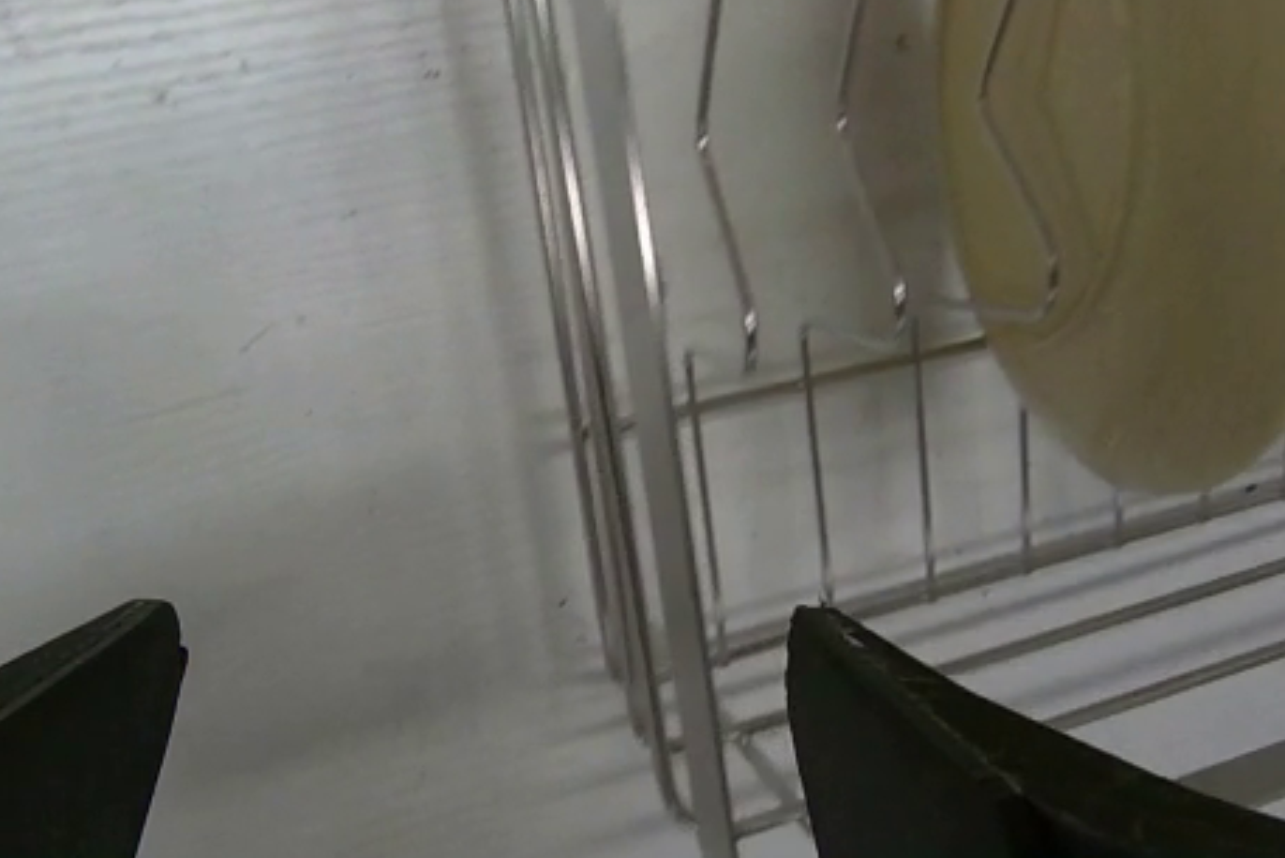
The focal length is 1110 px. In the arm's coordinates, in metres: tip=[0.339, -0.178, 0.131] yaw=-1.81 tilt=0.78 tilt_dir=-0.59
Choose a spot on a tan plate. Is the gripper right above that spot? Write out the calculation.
Tan plate: pixel (1202, 71)
Where the gripper would land: (339, 498)
Gap right in the image ~ 0.102 m
Gap up in the image ~ 0.075 m
Image right, in the arm's axes = (cos(yaw), sin(yaw)) = (cos(-1.81), sin(-1.81)) = (-0.237, -0.972)
Image up, in the arm's axes = (-sin(yaw), cos(yaw)) = (0.972, -0.237)
Move = gap right * image right + gap up * image up = 0.102 * (-0.237, -0.972) + 0.075 * (0.972, -0.237) = (0.049, -0.117) m
Goal = tip + move = (0.339, -0.178) + (0.049, -0.117) = (0.388, -0.295) m
Length of the move = sqrt(0.049**2 + (-0.117)**2) = 0.127 m
Lined up (within 0.02 m)? 0.127 >= 0.02, so no
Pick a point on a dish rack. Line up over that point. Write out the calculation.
Dish rack: pixel (870, 375)
Where the gripper would land: (339, 498)
Gap right in the image ~ 0.141 m
Gap up in the image ~ 0.026 m
Image right, in the arm's axes = (cos(yaw), sin(yaw)) = (cos(-1.81), sin(-1.81)) = (-0.237, -0.972)
Image up, in the arm's axes = (-sin(yaw), cos(yaw)) = (0.972, -0.237)
Move = gap right * image right + gap up * image up = 0.141 * (-0.237, -0.972) + 0.026 * (0.972, -0.237) = (-0.008, -0.143) m
Goal = tip + move = (0.339, -0.178) + (-0.008, -0.143) = (0.331, -0.321) m
Length of the move = sqrt((-0.008)**2 + (-0.143)**2) = 0.143 m
Lined up to begin with (within 0.02 m)? 0.143 >= 0.02, so no
